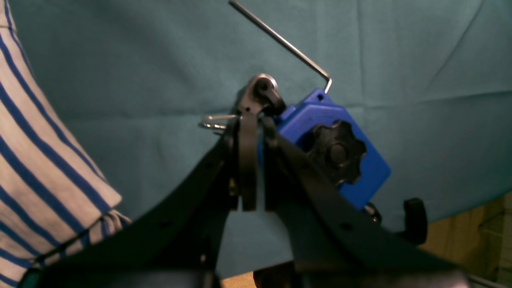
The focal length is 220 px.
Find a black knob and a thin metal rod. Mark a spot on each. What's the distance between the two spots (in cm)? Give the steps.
Black knob: pixel (337, 151), depth ≈ 19.5 cm
Thin metal rod: pixel (299, 55), depth ≈ 24.9 cm
Gap in the image plane ≈ 11.0 cm
Depth gap = 24.9 − 19.5 = 5.4 cm
Straight-line distance = √(gap in the image plane² + depth gap²) = √(11.0² + 5.4²) = 12.3 cm
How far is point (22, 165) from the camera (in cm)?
16.1
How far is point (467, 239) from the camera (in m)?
1.57
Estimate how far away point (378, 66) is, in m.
0.28
